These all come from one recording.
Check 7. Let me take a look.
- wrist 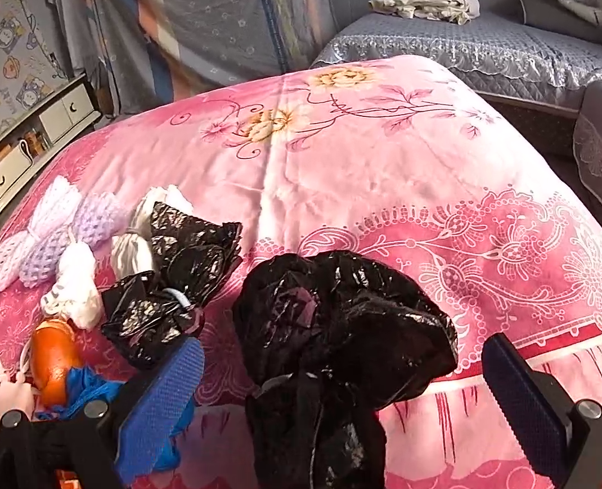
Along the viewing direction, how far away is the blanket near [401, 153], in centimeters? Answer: 28.7 cm
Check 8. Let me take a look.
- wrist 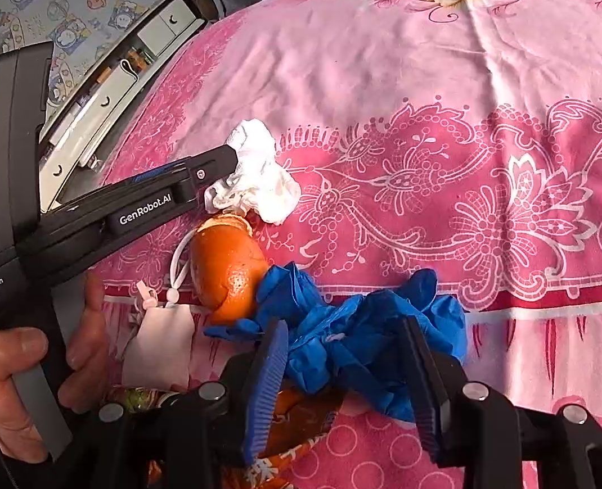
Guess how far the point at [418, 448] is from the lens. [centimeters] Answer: 11.4 cm
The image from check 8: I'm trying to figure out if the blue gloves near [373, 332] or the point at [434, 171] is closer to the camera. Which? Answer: the blue gloves near [373, 332]
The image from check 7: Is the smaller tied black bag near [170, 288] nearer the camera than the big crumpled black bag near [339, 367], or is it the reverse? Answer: the big crumpled black bag
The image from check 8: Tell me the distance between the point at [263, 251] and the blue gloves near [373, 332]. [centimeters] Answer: 10.0 cm
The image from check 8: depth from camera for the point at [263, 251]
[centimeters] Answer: 20.8 cm
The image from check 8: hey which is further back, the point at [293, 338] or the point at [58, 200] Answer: the point at [58, 200]
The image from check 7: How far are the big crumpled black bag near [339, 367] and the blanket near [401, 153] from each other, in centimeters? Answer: 21.7 cm
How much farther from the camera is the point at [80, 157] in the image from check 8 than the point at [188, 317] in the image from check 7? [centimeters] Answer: 183.5 cm
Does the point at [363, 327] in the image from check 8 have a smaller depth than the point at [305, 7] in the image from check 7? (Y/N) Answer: Y
